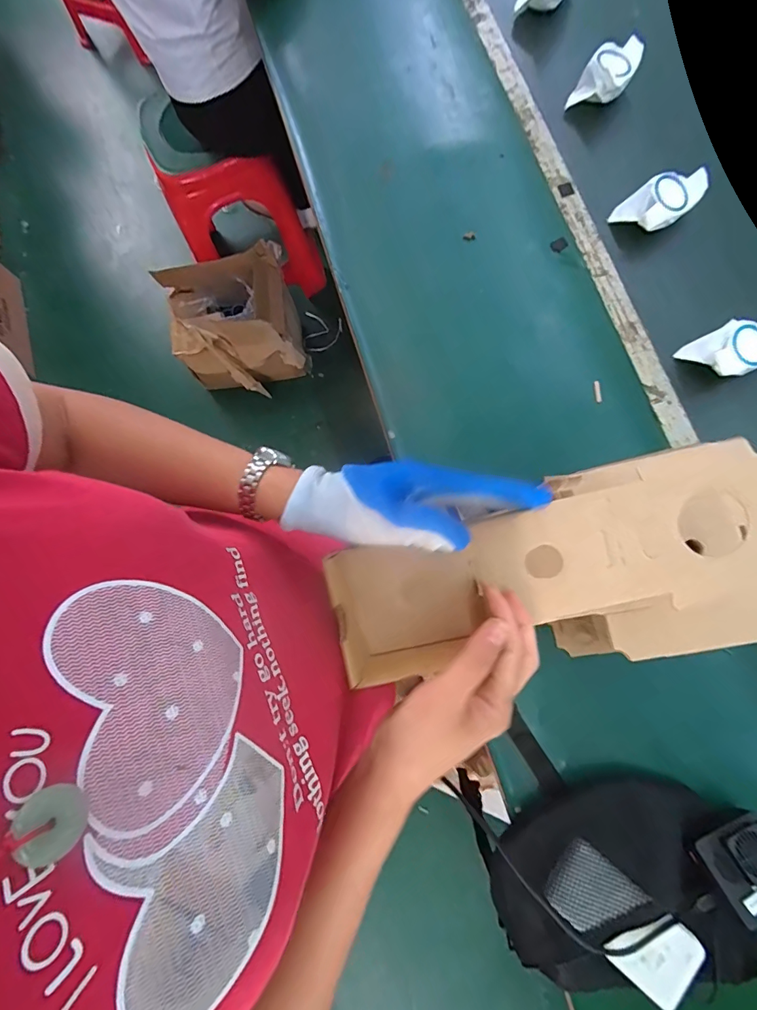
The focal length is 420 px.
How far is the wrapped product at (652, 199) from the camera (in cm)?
60.4
